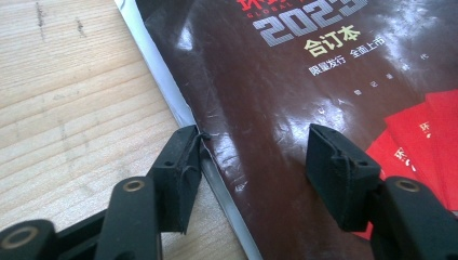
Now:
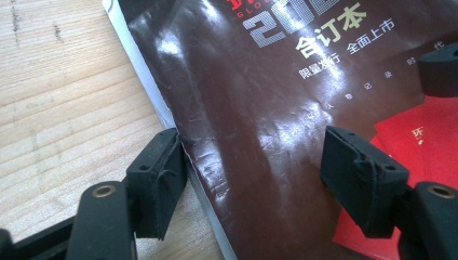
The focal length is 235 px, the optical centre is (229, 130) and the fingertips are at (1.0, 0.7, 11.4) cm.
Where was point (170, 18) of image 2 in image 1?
[184, 15]
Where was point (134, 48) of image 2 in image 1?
[150, 44]
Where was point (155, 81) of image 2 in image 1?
[173, 77]
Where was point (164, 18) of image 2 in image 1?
[178, 15]
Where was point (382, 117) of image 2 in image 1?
[391, 112]
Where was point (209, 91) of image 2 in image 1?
[224, 88]
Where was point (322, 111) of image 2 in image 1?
[333, 106]
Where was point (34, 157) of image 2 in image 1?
[63, 146]
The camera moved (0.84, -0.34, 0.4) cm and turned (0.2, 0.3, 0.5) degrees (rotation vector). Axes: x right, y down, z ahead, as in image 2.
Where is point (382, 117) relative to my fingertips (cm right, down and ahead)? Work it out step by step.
Same point in image 1: (391, 112)
Lens distortion: small
Corrected for the turn = (391, 112) rotated by (-0.2, -0.3, -0.5) degrees = (389, 111)
Disparity in x = 389 − 382 = 7 px, too small to triangulate
Estimated depth ≈ 11.2 cm
Right of the camera = (x − centre x) × depth / focal length = (382 − 229) × 11.2 / 235 = 7.3 cm
Down from the camera = (y − centre y) × depth / focal length = (117 − 130) × 11.2 / 235 = -0.6 cm
From the fingertips = (right, down, depth) − fingertips = (7.3, -0.6, 11.2) − (1.0, 0.7, 11.4) = (6.3, -1.3, -0.2) cm
Between the fingers? no
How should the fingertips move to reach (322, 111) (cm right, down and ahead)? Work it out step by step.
Same point in image 1: (333, 106)
Lens distortion: small
Corrected for the turn = (333, 106) rotated by (-0.2, -0.3, -0.5) degrees = (331, 106)
Disparity in x = 331 − 322 = 9 px, too small to triangulate
Estimated depth ≈ 11.1 cm
Right of the camera = (x − centre x) × depth / focal length = (322 − 229) × 11.1 / 235 = 4.4 cm
Down from the camera = (y − centre y) × depth / focal length = (111 − 130) × 11.1 / 235 = -0.9 cm
From the fingertips = (right, down, depth) − fingertips = (4.4, -0.9, 11.1) − (1.0, 0.7, 11.4) = (3.4, -1.6, -0.3) cm
Between the fingers? maybe
